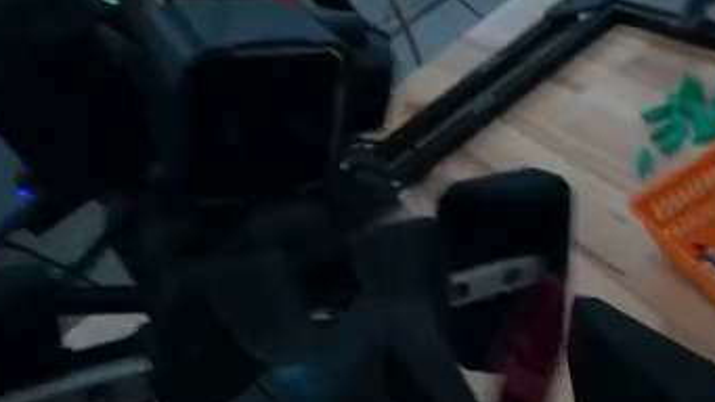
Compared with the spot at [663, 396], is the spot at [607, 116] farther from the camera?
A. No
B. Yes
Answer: B.
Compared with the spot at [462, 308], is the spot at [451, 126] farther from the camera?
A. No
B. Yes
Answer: B.
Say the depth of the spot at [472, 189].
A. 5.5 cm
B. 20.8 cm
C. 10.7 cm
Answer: B.
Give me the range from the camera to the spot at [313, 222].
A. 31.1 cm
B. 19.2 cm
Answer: B.
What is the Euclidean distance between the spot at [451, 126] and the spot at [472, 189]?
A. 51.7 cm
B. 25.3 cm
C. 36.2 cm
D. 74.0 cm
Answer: A.
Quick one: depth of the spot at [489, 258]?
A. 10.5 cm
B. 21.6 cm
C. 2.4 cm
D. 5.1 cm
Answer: B.
